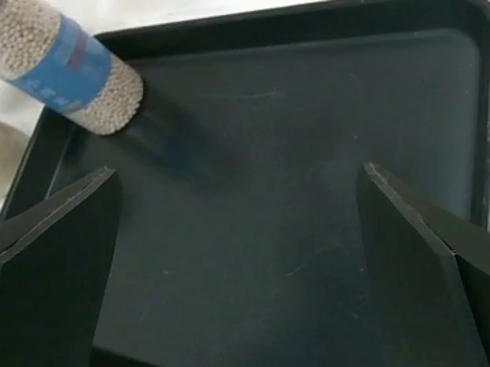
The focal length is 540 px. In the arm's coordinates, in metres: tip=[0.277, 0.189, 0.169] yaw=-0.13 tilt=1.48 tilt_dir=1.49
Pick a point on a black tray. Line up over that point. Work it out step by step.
Black tray: at (236, 323)
Spot straight below the gripper: (405, 299)
Offset right in the image ≈ -0.094 m
Offset up in the image ≈ 0.001 m
Image right, in the arm's axes = (cos(yaw), sin(yaw)) = (cos(-0.13), sin(-0.13)) = (0.992, -0.130)
Image up, in the arm's axes = (-sin(yaw), cos(yaw)) = (0.130, 0.992)
Move = offset right · image right + offset up · image up = -0.094 · (0.992, -0.130) + 0.001 · (0.130, 0.992) = (-0.093, 0.013) m
Target = tip + move = (0.277, 0.189) + (-0.093, 0.013) = (0.184, 0.202) m
Length of the move = √((-0.093)² + 0.013²) = 0.094 m
Lined up already (within 0.02 m)? 0.094 ≥ 0.02, so no
